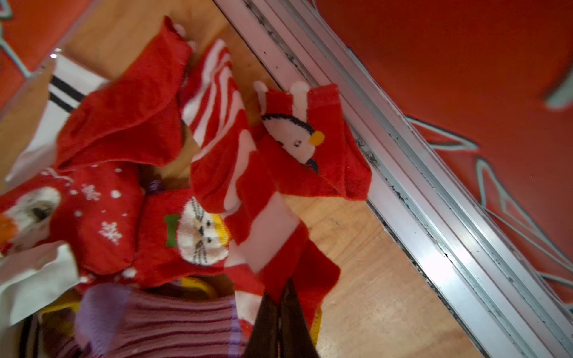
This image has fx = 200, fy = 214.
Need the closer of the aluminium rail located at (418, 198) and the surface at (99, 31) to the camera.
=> the aluminium rail located at (418, 198)
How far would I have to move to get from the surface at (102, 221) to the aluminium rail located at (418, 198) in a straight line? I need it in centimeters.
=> about 28.8 cm
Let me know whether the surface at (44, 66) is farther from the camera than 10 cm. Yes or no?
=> yes
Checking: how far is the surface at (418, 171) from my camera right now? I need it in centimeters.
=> about 19.0 cm
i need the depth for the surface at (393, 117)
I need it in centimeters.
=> about 19.3 cm
